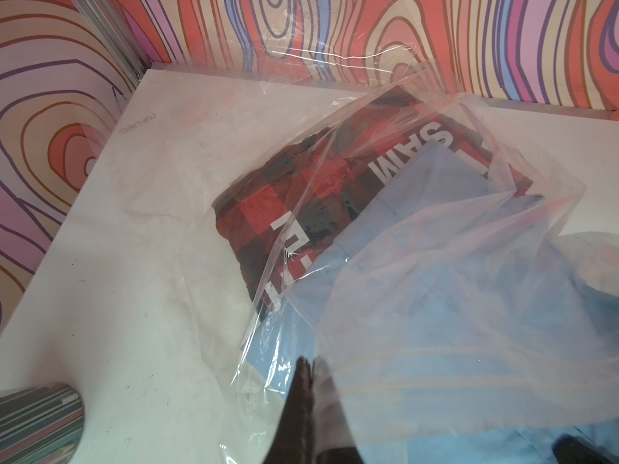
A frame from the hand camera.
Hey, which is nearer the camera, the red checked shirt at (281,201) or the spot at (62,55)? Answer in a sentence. Of the red checked shirt at (281,201) and the spot at (62,55), nearest the camera position is the red checked shirt at (281,201).
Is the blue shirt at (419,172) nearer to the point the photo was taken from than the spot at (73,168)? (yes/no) yes
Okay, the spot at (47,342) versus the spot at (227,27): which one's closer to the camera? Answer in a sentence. Between the spot at (47,342) and the spot at (227,27), the one more in the foreground is the spot at (47,342).
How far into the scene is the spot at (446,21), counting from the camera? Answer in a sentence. In camera coordinates, the spot at (446,21) has a depth of 34 cm.
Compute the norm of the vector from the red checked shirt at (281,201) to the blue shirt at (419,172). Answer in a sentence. Going straight from the red checked shirt at (281,201) to the blue shirt at (419,172) covers 15 cm.
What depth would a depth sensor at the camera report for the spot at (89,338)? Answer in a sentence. The camera is separated from the spot at (89,338) by 30 cm.
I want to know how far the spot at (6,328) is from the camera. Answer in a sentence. Relative to the camera, the spot at (6,328) sits at a depth of 31 cm.
